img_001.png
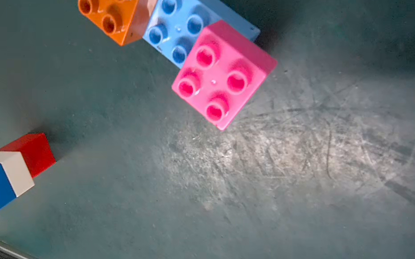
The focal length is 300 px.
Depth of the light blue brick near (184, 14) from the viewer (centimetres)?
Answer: Roughly 15.4 cm.
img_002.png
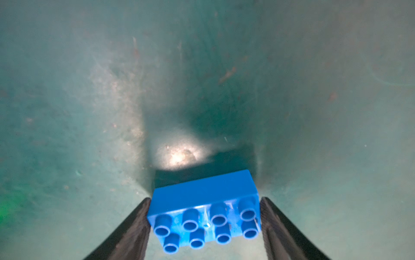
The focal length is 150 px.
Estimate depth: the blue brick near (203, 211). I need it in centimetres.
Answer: Maybe 7.7 cm.
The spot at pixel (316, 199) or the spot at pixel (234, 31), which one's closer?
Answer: The nearer one is the spot at pixel (234, 31).
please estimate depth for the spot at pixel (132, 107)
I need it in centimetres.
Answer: Depth: 7.6 cm.
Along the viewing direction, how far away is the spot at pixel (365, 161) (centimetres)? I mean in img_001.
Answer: The camera is 17.1 cm from the spot at pixel (365, 161).
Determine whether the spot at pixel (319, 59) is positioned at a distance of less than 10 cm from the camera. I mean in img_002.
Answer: Yep
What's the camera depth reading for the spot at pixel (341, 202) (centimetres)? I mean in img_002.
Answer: It's about 10.8 cm away.
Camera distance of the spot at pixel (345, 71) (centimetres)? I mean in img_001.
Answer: The depth is 15.9 cm.
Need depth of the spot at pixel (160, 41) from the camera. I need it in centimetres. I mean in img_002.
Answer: Roughly 6.5 cm from the viewpoint.
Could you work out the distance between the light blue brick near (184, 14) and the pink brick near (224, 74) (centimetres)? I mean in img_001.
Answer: 4.0 cm
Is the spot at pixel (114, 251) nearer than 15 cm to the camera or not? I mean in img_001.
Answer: Nope
